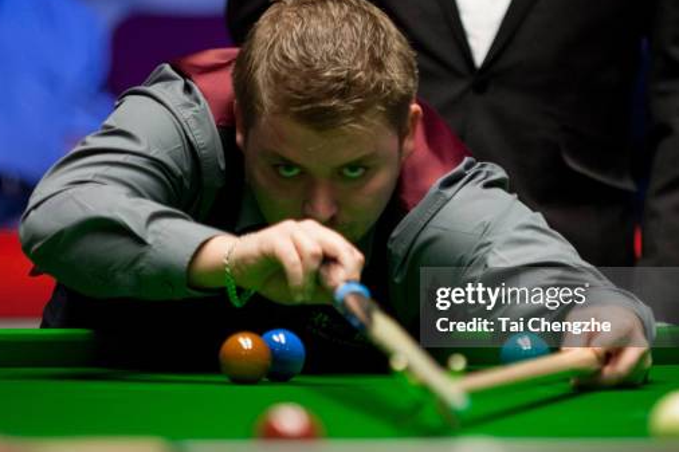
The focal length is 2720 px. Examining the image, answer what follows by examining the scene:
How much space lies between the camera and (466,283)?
16.6ft

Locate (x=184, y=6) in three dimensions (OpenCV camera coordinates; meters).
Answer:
(-0.62, -0.89, 10.96)

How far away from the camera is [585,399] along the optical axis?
13.4ft

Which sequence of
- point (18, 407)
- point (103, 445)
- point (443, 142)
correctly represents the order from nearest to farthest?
point (103, 445), point (18, 407), point (443, 142)

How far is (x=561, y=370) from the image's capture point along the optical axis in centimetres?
404

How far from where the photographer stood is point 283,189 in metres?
4.64

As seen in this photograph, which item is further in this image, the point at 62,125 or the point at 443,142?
the point at 62,125

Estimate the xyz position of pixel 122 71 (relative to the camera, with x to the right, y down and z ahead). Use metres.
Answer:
(-0.87, -0.62, 10.90)

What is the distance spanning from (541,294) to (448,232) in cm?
32

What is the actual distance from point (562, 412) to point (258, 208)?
4.90 ft

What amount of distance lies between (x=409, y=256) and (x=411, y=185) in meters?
0.15

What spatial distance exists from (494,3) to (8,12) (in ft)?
15.4

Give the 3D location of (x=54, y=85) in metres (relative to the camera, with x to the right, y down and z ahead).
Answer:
(-1.14, -0.56, 10.90)

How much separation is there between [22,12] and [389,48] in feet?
20.2

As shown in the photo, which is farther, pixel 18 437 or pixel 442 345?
pixel 442 345

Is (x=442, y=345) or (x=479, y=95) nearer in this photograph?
(x=442, y=345)

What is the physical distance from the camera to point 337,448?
2464 mm

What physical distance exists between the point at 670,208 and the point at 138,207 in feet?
6.61

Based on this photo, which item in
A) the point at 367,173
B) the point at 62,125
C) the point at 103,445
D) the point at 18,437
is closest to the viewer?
the point at 103,445

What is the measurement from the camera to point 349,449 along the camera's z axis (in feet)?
8.07

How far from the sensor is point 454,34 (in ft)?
20.8

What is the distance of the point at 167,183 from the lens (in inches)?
197

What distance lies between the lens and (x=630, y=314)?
4620 mm
